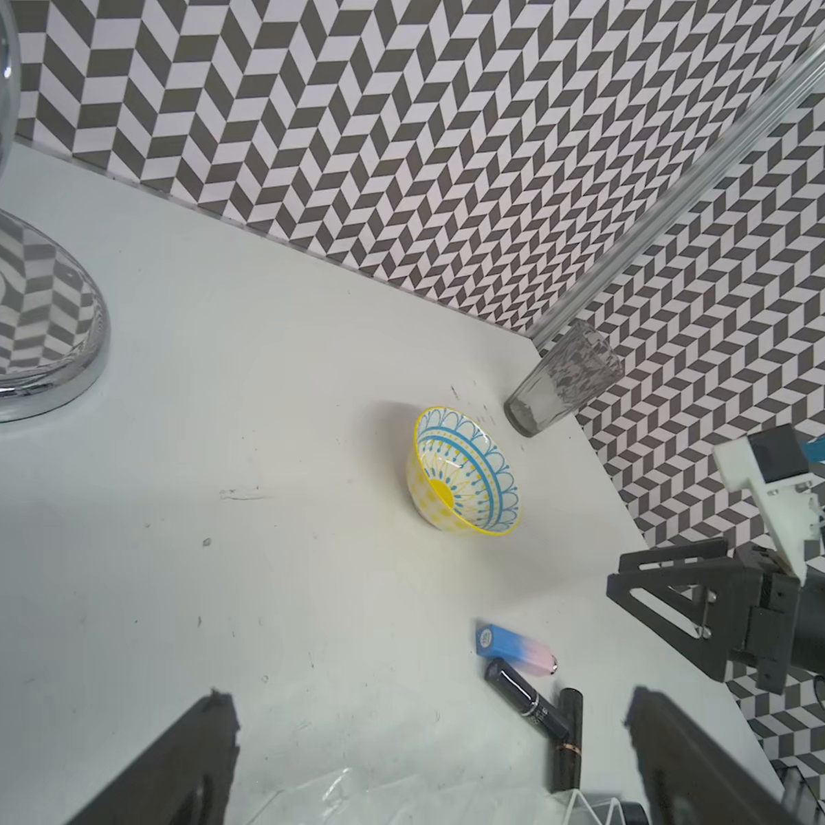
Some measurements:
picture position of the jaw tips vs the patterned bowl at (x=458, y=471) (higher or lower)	lower
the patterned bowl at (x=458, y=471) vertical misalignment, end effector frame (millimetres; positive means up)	-135
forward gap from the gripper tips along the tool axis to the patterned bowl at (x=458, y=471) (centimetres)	32.4
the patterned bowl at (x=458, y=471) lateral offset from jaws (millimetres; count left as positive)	-43
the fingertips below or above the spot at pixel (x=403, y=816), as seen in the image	above
